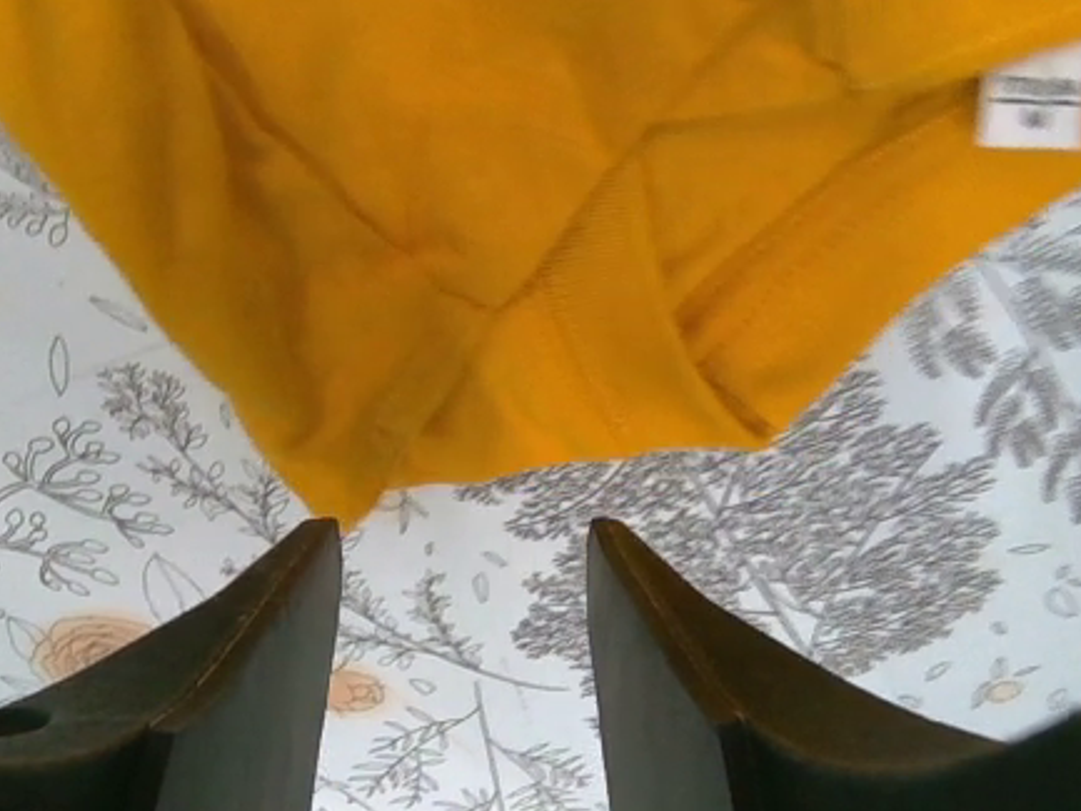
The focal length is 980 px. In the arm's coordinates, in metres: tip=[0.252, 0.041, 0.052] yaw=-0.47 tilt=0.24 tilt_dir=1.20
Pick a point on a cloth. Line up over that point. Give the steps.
Cloth: at (510, 138)
Spot straight below the gripper: (468, 412)
Error right in the image ≈ 0.007 m
Error up in the image ≈ 0.051 m
Image right, in the arm's axes = (cos(yaw), sin(yaw)) = (cos(-0.47), sin(-0.47)) = (0.892, -0.453)
Image up, in the arm's axes = (-sin(yaw), cos(yaw)) = (0.453, 0.892)
Move = error right × image right + error up × image up = 0.007 × (0.892, -0.453) + 0.051 × (0.453, 0.892) = (0.029, 0.042) m
Goal = tip + move = (0.252, 0.041) + (0.029, 0.042) = (0.281, 0.083) m
Length of the move = √(0.029² + 0.042²) = 0.051 m
Lined up to begin with (within 0.02 m)? 0.051 ≥ 0.02, so no
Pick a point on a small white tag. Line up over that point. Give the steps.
Small white tag: at (1037, 96)
Spot straight below the gripper: (468, 412)
Error right in the image ≈ 0.082 m
Error up in the image ≈ 0.057 m
Image right, in the arm's axes = (cos(yaw), sin(yaw)) = (cos(-0.47), sin(-0.47)) = (0.892, -0.453)
Image up, in the arm's axes = (-sin(yaw), cos(yaw)) = (0.453, 0.892)
Move = error right × image right + error up × image up = 0.082 × (0.892, -0.453) + 0.057 × (0.453, 0.892) = (0.099, 0.014) m
Goal = tip + move = (0.252, 0.041) + (0.099, 0.014) = (0.351, 0.055) m
Length of the move = √(0.099² + 0.014²) = 0.100 m
Lined up to begin with (within 0.02 m)? 0.100 ≥ 0.02, so no
